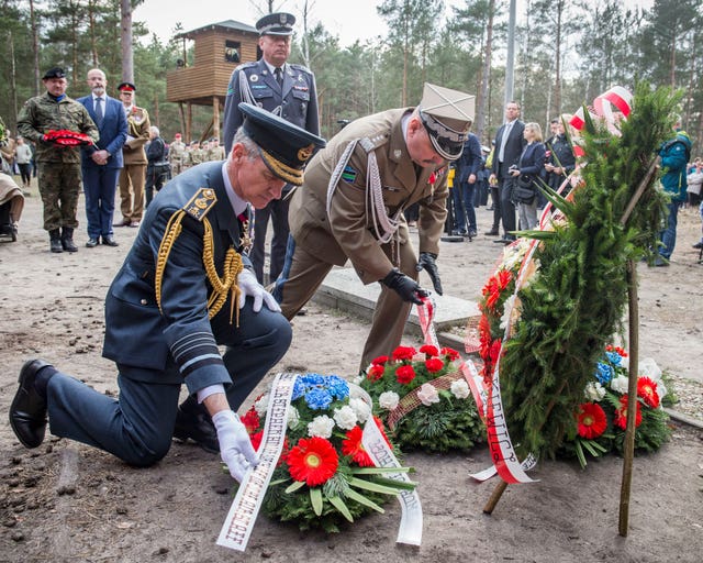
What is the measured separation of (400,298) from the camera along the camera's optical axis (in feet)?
12.2

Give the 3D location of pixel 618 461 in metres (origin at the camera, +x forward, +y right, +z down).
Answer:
(3.05, 1.25, 0.84)

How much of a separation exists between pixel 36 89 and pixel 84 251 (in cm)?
2542

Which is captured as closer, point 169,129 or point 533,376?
point 533,376

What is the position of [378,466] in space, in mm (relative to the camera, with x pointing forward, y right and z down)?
(2605, 108, 740)

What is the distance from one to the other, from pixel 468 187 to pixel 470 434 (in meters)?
8.65

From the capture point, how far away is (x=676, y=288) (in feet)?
23.8

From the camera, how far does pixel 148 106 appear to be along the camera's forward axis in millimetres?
44906

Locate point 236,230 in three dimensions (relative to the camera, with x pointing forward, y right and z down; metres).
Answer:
(2.67, -0.47, -0.21)

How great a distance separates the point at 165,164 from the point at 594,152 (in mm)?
13954

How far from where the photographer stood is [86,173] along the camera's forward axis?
8422mm

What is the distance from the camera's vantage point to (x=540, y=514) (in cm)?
257

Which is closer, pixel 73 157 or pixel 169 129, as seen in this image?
pixel 73 157

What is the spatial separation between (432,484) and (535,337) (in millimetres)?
852

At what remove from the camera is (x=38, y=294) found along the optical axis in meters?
5.95

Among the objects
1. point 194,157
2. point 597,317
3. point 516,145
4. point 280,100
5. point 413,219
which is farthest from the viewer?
point 194,157

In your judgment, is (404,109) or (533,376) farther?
(404,109)

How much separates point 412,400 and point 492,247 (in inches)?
291

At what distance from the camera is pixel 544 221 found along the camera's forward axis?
274cm

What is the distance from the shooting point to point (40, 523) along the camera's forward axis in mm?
2346

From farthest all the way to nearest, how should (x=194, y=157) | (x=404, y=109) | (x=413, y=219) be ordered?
1. (x=194, y=157)
2. (x=413, y=219)
3. (x=404, y=109)

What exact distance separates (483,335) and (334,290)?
2921 millimetres

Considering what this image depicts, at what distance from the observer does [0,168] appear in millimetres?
9781
